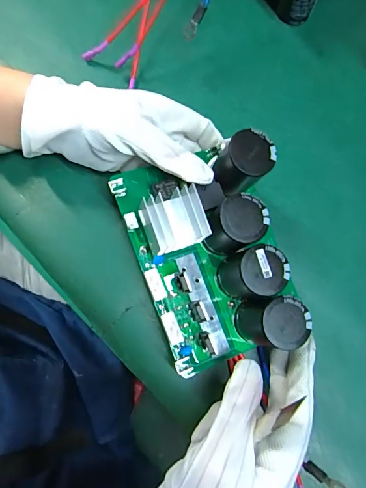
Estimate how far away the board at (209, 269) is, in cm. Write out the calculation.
Endpoints: (209, 150), (282, 351)
Physical size ≈ 15.4 cm
Size in pixels = √((282 - 209)² + (351 - 150)²) = 214 px
Focal length ≈ 370 px
Depth = focal length · physical size / size in pixels = 370 · 15.4 / 214 = 26.6 cm
